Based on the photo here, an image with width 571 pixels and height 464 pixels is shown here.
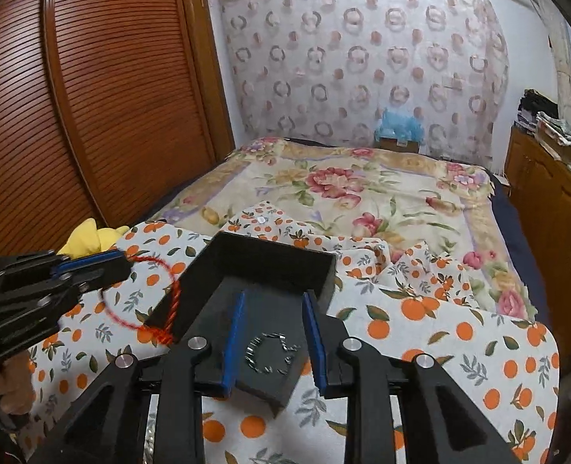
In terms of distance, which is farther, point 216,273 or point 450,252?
point 450,252

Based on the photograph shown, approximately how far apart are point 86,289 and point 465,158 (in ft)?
7.011

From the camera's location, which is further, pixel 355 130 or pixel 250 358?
pixel 355 130

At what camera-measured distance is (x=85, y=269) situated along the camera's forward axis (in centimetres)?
11.3

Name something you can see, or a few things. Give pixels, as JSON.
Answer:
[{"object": "silver chain", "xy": [271, 354]}]

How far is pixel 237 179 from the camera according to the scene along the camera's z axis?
1.048 metres

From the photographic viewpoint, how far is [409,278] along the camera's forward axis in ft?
1.736

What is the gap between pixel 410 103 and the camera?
149.3 cm

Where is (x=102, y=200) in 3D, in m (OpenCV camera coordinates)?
(-0.689, -0.123, 0.726)

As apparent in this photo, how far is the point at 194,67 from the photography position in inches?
38.12

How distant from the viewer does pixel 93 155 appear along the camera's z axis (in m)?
0.648

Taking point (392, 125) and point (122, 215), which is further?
point (392, 125)

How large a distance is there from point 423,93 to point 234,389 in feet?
6.594

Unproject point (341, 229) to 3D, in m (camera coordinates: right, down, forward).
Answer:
(0.175, -0.008, 0.749)

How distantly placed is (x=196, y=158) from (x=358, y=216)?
0.878m

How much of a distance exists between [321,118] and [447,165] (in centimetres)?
115.0

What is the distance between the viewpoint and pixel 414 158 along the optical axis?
1084mm

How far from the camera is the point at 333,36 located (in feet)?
4.491
